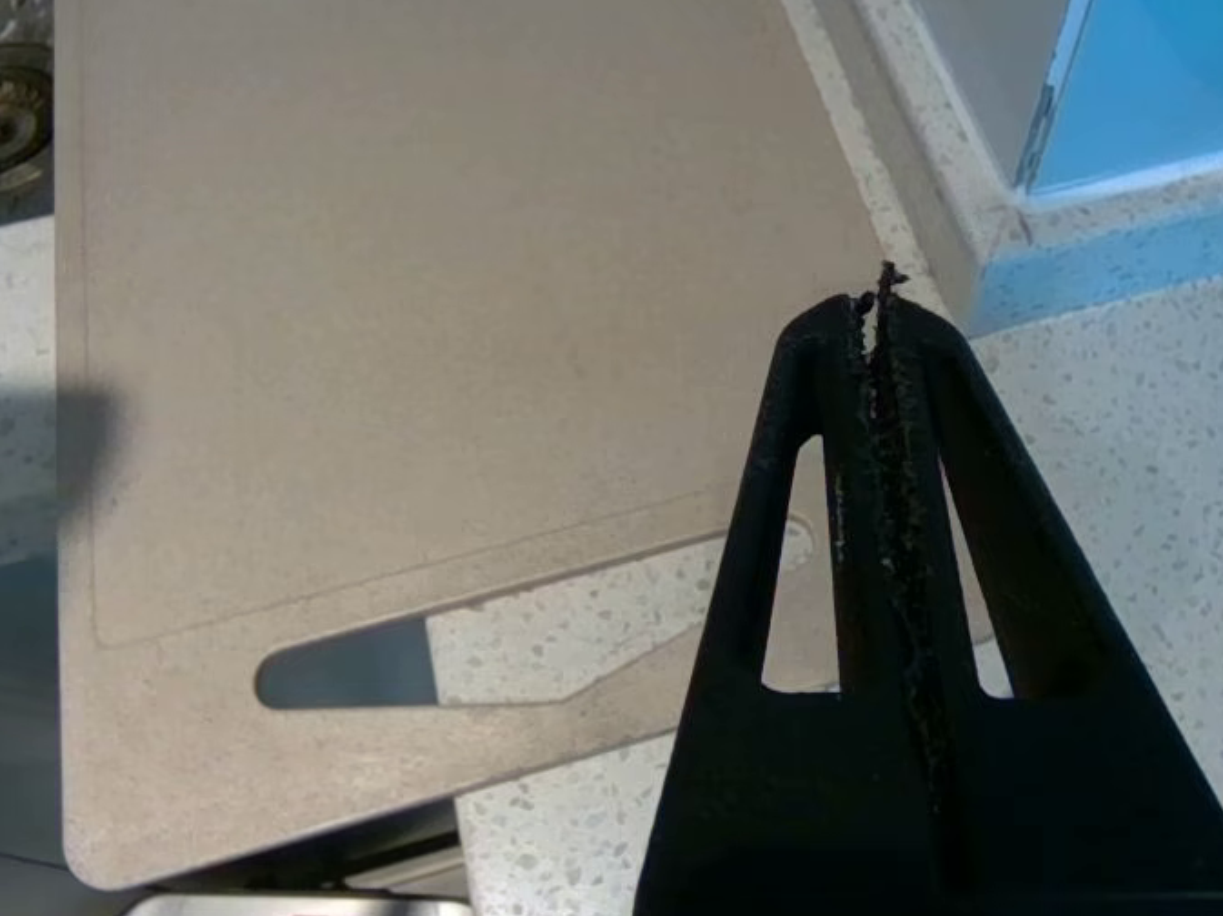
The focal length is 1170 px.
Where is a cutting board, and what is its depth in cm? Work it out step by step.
Location: (466, 213)
Edge pixels: (64, 386), (874, 239)
Size in pixels = √((874 - 64)² + (386 - 239)²) = 823 px
True size ≈ 24.6 cm
Depth = focal length · true size / size in pixels = 1170 · 24.6 / 823 = 35.0 cm
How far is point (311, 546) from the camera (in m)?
0.319
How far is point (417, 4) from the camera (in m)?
0.414
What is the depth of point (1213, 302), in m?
0.362
